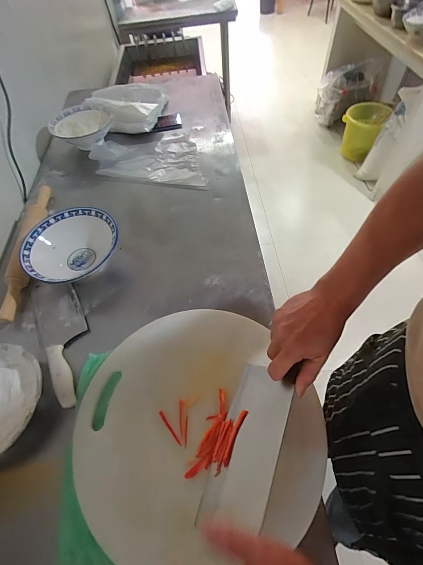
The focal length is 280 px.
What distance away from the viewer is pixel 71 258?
62.2cm

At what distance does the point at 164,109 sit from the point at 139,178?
436 millimetres

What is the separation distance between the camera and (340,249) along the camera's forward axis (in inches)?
76.74

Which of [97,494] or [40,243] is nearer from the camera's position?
[97,494]

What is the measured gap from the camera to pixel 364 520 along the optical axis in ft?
1.49

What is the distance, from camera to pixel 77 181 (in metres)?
0.79

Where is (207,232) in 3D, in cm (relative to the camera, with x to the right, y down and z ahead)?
(-0.9, -11.9, 67.0)

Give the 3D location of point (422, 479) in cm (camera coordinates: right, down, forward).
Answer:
(22.0, 20.5, 29.2)

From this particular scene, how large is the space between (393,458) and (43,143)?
1085 millimetres

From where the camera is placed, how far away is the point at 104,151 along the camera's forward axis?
32.93 inches

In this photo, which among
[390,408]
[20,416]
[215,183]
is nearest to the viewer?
[390,408]

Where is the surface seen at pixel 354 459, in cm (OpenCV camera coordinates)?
(20.8, 25.8, 41.0)

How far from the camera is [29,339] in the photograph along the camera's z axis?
1.802 feet

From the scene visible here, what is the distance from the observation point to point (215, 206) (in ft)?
2.36

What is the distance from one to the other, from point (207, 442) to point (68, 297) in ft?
1.28

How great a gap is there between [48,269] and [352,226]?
192.0 cm

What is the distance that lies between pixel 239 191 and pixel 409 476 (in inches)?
25.40

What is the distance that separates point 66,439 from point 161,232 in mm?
450

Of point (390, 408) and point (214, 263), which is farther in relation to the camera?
point (214, 263)

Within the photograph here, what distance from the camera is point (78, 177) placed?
2.599 feet

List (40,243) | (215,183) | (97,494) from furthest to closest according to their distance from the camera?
(215,183) → (40,243) → (97,494)

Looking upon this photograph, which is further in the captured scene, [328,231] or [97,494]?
[328,231]

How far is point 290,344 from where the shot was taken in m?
0.35
